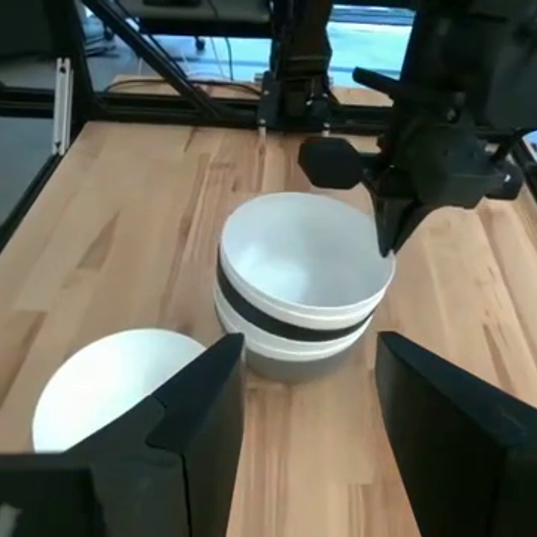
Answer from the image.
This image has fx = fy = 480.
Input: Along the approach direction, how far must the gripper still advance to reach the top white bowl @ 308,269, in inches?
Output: around 13.6 inches
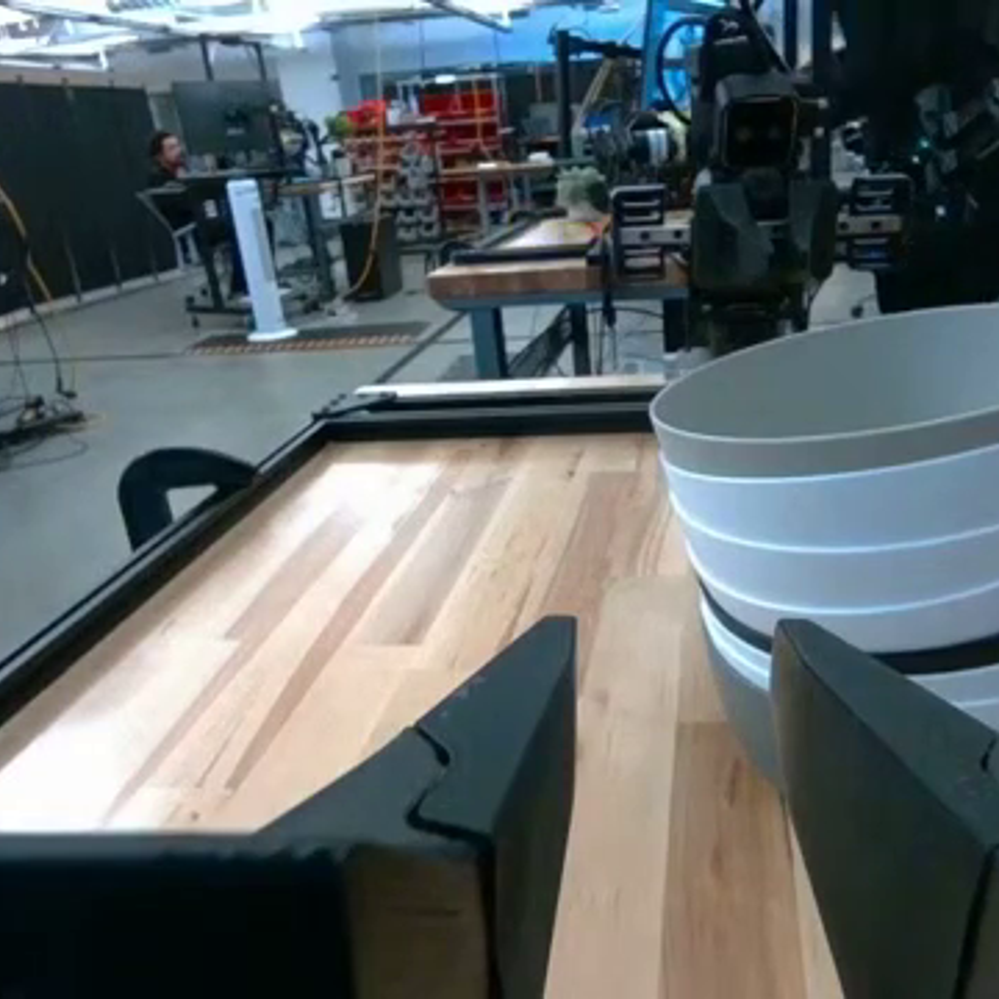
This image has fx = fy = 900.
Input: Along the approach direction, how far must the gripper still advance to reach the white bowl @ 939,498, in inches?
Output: around 4.8 inches
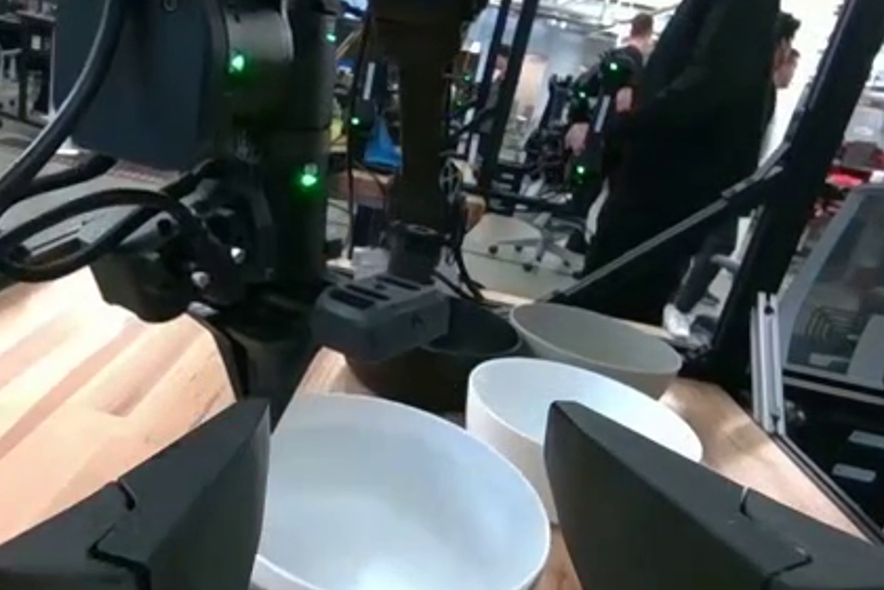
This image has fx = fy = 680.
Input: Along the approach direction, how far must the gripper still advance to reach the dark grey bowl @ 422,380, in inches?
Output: around 15.6 inches
